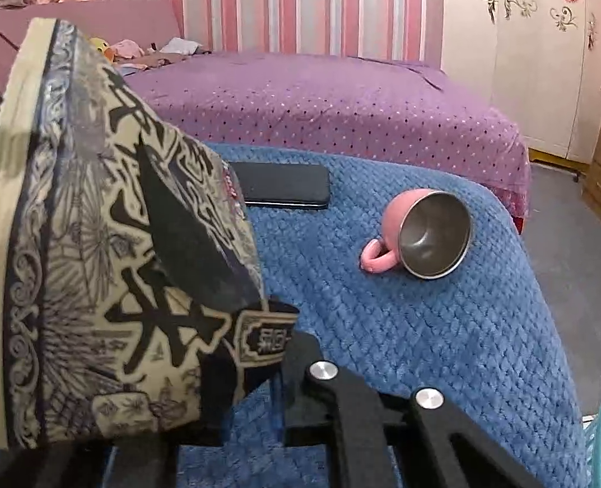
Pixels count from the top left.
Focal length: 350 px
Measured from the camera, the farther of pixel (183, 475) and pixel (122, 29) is pixel (122, 29).
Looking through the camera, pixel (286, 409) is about 7.4 centimetres away.
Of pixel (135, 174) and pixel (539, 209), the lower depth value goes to pixel (135, 174).
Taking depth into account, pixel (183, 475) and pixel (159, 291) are 16.0 centimetres apart.
